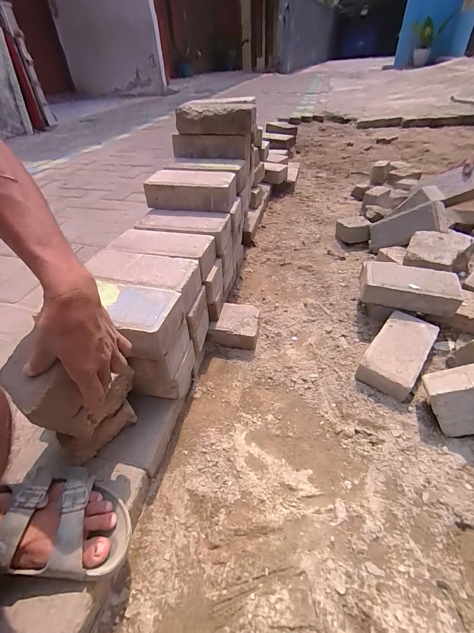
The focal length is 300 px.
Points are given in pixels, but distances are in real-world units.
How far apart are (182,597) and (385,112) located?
284.1cm

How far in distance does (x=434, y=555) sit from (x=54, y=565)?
19.70 inches

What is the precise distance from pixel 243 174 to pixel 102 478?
0.74 m

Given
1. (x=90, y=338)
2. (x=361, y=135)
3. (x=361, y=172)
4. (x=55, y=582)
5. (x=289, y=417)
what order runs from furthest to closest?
(x=361, y=135)
(x=361, y=172)
(x=289, y=417)
(x=55, y=582)
(x=90, y=338)

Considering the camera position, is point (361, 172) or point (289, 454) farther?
point (361, 172)

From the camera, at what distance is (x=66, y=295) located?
11.85 inches

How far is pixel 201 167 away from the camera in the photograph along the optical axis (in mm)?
779

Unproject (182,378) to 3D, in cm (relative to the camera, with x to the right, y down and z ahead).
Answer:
(-10.0, 11.3, 55.7)

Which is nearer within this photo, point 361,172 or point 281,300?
point 281,300

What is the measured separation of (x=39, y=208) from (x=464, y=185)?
1.17m

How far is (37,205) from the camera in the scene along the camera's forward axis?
319 millimetres

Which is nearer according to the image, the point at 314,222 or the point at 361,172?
the point at 314,222

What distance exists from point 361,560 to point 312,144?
2188 mm

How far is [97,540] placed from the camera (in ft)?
1.25

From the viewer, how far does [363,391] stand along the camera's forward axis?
635 mm

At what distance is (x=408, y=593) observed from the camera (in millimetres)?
397

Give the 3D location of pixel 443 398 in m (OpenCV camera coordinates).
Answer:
(0.363, 0.145, 0.532)

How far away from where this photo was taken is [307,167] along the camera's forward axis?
171.7 cm

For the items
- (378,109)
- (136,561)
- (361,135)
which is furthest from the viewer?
(378,109)

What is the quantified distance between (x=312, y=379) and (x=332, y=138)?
2.03m

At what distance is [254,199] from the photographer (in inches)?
48.84

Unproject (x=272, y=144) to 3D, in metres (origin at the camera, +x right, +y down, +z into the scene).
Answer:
(0.172, -0.826, 1.452)

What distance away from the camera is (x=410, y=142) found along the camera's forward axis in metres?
1.84
